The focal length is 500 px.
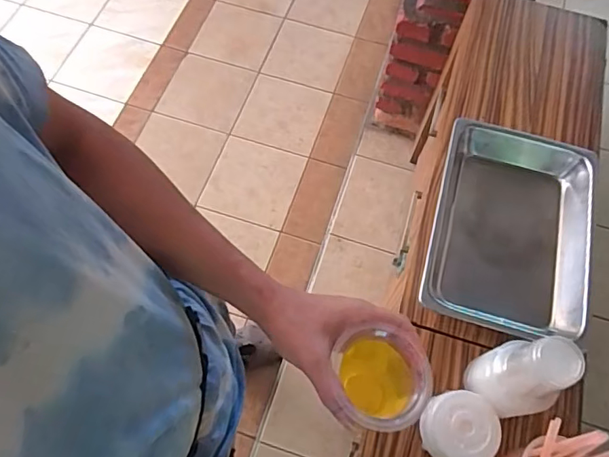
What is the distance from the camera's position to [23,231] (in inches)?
10.03

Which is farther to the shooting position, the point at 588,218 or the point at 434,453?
the point at 588,218

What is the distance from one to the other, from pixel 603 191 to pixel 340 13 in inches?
46.37

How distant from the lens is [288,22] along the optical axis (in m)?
1.937

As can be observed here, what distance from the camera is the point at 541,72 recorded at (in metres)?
1.033

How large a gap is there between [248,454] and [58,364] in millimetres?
1115

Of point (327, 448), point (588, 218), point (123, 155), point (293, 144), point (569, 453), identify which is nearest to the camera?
point (123, 155)

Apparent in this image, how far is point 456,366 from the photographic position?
783mm

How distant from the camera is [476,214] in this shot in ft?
2.858

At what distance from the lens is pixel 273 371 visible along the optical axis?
1428 millimetres

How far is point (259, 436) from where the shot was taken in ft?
4.134

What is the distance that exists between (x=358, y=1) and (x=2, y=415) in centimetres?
207.2

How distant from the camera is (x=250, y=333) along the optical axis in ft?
4.608

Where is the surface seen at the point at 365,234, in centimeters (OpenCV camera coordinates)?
(18.1, 1.7, 146.7)

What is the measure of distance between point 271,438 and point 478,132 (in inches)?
34.75

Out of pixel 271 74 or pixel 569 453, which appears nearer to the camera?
pixel 569 453

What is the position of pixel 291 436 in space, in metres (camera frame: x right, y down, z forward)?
(-0.031, 0.516, 1.250)

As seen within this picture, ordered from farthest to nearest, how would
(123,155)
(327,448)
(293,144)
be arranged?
(293,144) → (327,448) → (123,155)

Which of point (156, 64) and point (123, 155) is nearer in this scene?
point (123, 155)

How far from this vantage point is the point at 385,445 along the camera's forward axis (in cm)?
73.3

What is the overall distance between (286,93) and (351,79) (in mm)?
246

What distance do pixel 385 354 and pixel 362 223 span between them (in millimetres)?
1019

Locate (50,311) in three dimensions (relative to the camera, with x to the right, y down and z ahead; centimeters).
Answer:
(-13.6, 4.4, 27.2)
